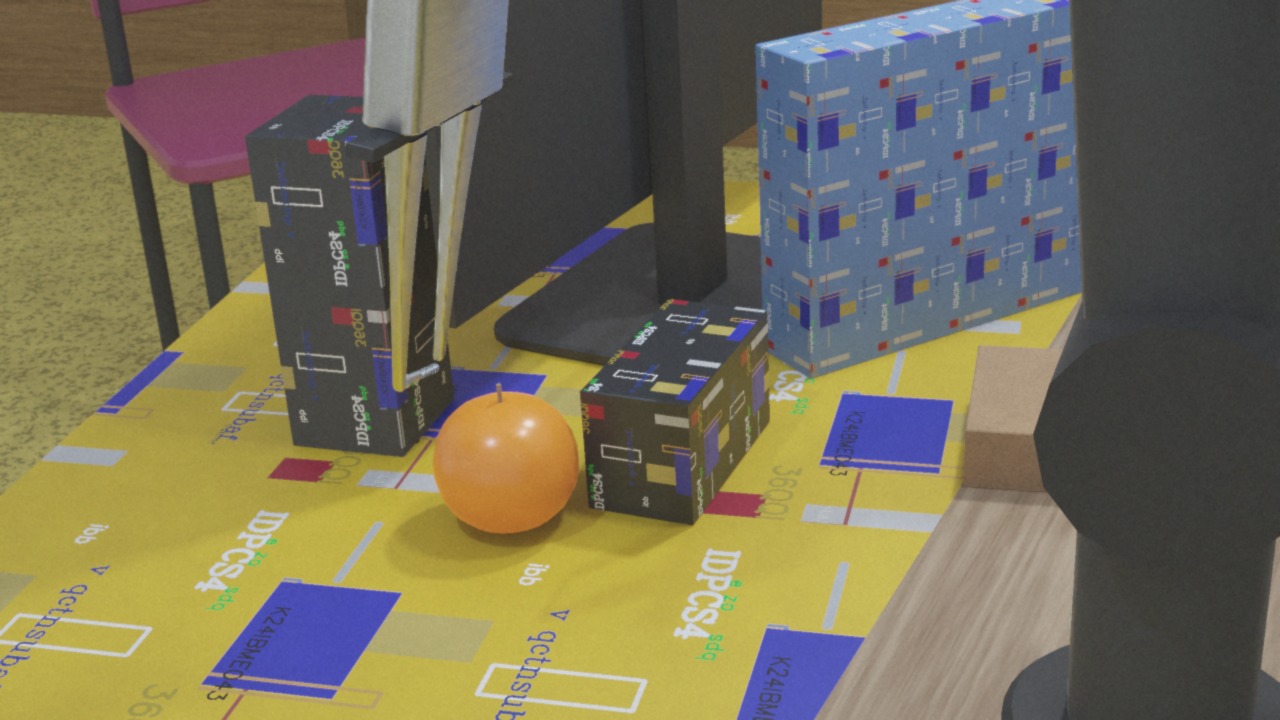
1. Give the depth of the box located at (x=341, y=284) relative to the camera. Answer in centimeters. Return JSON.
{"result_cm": 99}
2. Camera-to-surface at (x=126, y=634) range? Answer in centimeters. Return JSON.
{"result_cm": 88}
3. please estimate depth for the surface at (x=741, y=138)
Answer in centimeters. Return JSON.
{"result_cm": 342}
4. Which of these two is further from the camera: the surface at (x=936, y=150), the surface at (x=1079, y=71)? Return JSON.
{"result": "surface at (x=936, y=150)"}
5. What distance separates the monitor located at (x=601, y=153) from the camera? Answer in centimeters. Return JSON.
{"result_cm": 109}
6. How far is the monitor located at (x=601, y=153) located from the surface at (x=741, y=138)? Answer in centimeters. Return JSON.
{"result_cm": 236}
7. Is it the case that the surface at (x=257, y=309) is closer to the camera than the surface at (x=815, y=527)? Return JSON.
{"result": false}
